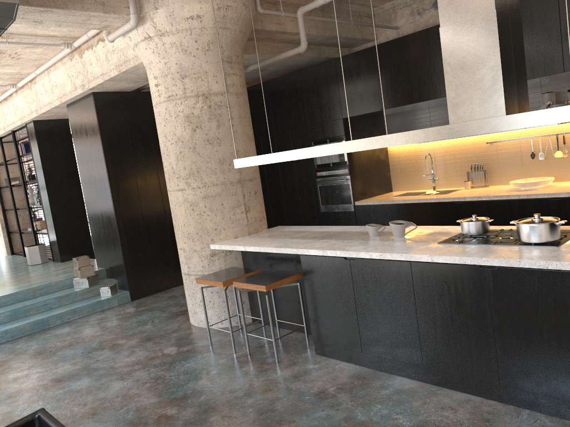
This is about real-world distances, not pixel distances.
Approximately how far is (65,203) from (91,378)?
17.3ft

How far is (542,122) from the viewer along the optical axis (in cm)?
285

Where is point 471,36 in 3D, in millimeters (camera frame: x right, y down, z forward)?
(1180, -1120, 3127)

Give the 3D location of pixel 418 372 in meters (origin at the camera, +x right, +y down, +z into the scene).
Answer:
(0.96, 1.15, 3.56)

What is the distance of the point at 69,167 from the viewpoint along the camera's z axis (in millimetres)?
9044

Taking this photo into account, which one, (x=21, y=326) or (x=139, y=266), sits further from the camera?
(x=139, y=266)

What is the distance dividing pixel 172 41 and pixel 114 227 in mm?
3148

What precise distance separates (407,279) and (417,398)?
0.80 metres

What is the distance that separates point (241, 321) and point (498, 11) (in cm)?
384

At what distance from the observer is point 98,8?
463cm

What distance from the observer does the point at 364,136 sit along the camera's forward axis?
7439mm

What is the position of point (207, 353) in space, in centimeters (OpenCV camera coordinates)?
(-74, 134, 472)

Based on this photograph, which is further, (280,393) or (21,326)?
(21,326)

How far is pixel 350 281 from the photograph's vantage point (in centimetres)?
385

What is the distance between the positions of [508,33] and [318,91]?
437 cm

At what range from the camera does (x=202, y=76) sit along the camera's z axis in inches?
202

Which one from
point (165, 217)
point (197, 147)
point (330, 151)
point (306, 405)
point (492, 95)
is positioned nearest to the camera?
point (492, 95)

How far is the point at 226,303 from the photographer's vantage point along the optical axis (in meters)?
4.56

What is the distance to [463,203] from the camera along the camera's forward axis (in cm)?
600

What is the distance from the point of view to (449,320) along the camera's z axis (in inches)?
129

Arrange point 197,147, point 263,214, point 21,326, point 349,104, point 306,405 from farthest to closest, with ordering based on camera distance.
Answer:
point 349,104 > point 21,326 > point 263,214 > point 197,147 > point 306,405

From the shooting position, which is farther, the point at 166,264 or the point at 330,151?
the point at 166,264

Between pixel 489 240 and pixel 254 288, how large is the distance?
76.1 inches
